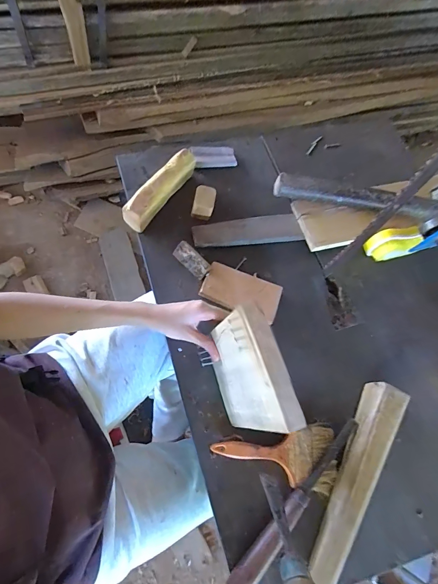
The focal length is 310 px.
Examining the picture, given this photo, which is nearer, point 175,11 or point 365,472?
point 365,472

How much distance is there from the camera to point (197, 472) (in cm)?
53.8

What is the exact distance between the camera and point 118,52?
4.096ft

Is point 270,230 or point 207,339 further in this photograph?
point 270,230

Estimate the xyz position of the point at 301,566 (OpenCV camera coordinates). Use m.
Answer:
(0.063, 0.227, 0.257)

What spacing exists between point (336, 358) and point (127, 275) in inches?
39.28

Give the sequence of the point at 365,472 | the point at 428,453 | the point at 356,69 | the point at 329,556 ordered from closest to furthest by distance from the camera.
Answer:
the point at 329,556 < the point at 365,472 < the point at 428,453 < the point at 356,69

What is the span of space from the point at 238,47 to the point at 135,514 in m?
1.640

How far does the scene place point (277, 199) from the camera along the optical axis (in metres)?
0.658

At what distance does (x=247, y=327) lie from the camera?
0.369 m

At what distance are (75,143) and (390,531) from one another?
158.0 cm

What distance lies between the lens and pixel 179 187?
0.623 m

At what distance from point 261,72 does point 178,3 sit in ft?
1.396

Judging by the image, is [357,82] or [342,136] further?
[357,82]

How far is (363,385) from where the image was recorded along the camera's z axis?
0.565 metres

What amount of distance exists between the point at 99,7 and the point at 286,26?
28.56 inches

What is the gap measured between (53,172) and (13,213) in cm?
26.3

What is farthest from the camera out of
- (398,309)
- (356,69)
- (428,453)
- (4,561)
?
(356,69)

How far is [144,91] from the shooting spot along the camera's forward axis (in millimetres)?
1303

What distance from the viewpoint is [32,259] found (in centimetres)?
126.6

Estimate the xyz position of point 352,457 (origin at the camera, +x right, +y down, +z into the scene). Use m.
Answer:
(0.185, 0.248, 0.486)

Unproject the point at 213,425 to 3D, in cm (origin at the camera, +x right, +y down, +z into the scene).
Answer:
(-1.6, 21.2, 47.8)

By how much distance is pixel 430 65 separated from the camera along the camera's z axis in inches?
67.71
